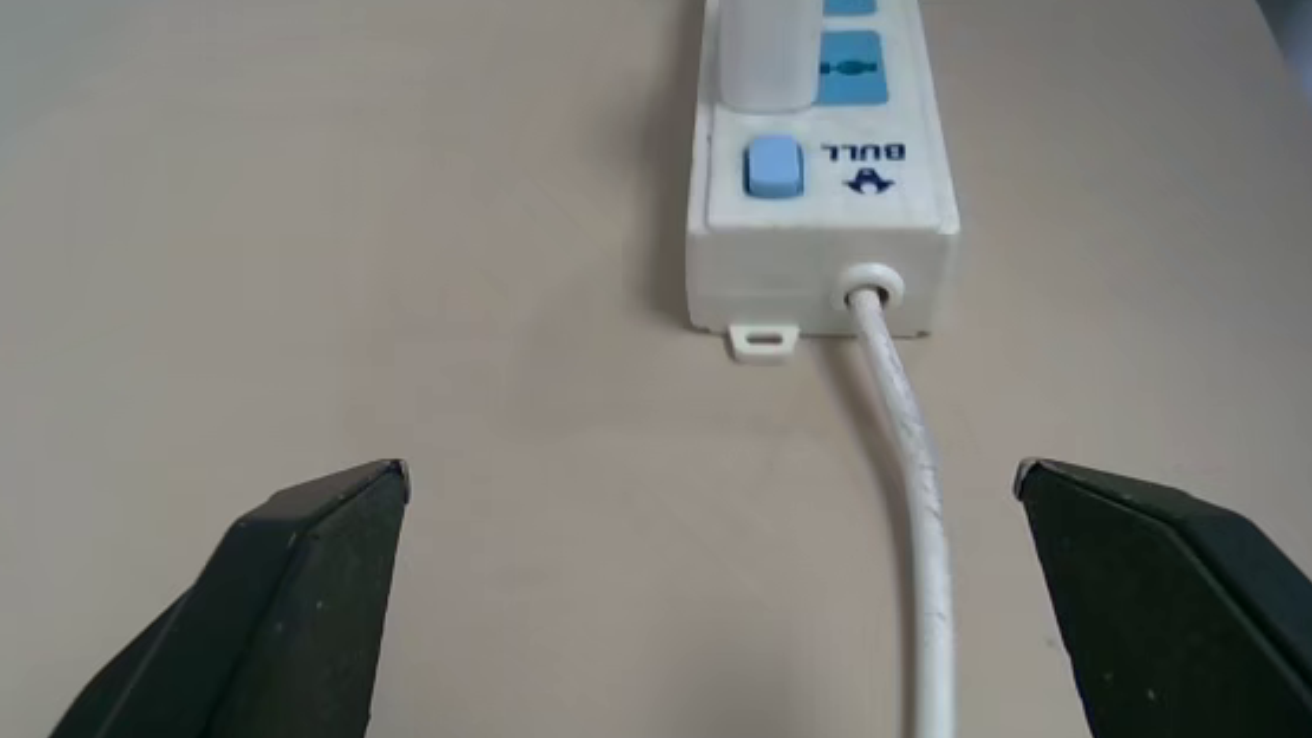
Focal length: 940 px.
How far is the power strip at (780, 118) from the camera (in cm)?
21.1
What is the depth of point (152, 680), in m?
0.063
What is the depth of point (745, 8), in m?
0.195
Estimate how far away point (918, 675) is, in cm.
16.9
